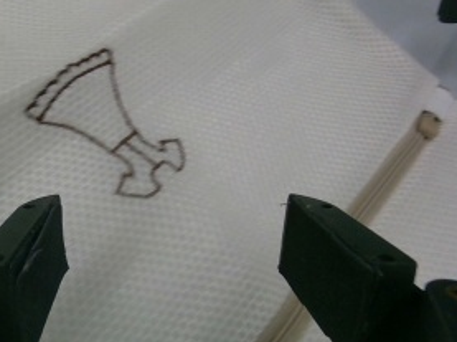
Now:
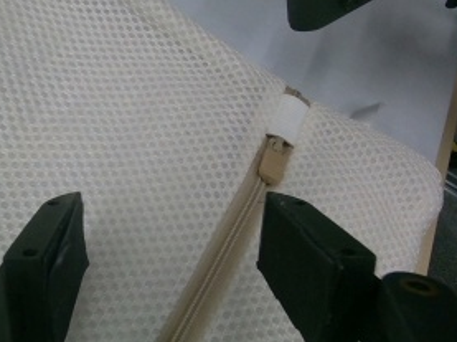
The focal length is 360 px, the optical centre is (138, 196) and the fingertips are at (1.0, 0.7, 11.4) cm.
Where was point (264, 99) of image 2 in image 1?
[420, 89]
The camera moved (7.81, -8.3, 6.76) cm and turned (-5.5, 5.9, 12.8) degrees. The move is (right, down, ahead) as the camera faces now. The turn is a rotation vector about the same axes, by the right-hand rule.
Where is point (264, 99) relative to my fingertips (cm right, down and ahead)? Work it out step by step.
In image 1: (420, 89)
Lens distortion: small
Corrected for the turn = (420, 89) rotated by (5.5, -5.9, -12.8) degrees = (342, 4)
Parallax in y = 4 − 99 = -95 px
Pixels from centre = 4 − 196 = -192 px
Depth = (focal length × move down − pixels from centre × move ahead) / parallax = (360 × (-8.3) − (-192) × 6.76) / (-95) = (-2988 − (-1297.92)) / (-95) = -1690.08 / (-95) = 17.8 cm
Right of the camera = (x − centre x) × depth / focal length = (264 − 138) × 17.8 / 360 = 6.2 cm
Down from the camera = (y − centre y) × depth / focal length = (99 − 196) × 17.8 / 360 = -4.8 cm
From the fingertips = (right, down, depth) − fingertips = (6.2, -4.8, 17.8) − (1.0, 0.7, 11.4) = (5.2, -5.5, 6.4) cm
Between the fingers? no
